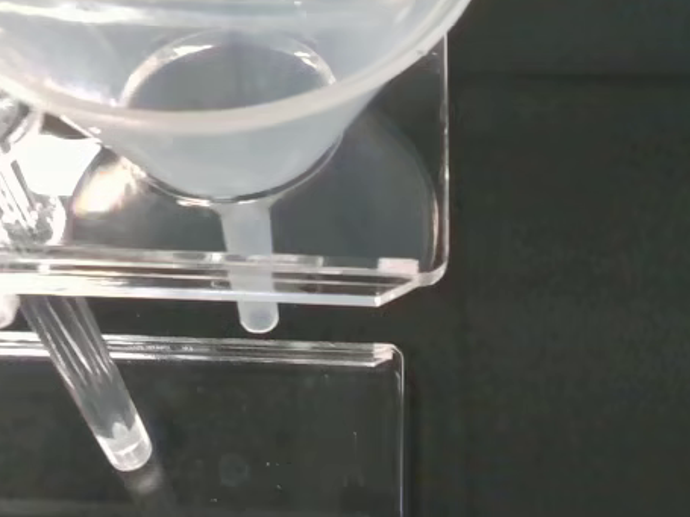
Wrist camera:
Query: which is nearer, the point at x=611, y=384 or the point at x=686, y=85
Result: The point at x=611, y=384.
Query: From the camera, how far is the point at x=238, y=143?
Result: 14.0 cm.
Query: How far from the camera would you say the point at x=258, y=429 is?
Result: 34.3 cm.
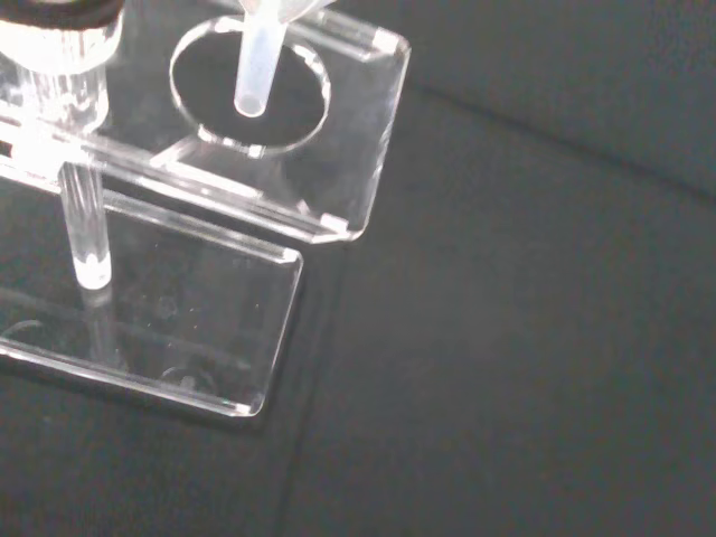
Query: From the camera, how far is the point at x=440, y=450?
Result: 37.0 cm.
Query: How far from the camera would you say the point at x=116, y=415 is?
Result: 33.0 cm.
